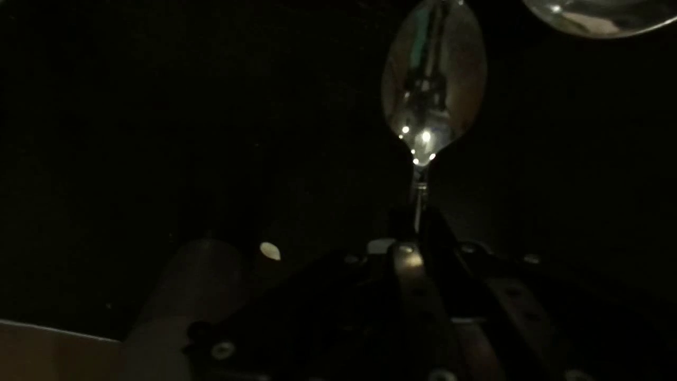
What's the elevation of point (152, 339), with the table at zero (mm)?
Its height is 89 mm.
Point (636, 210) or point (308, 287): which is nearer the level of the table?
Point (636, 210) is lower.
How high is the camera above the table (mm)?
It's 227 mm up.
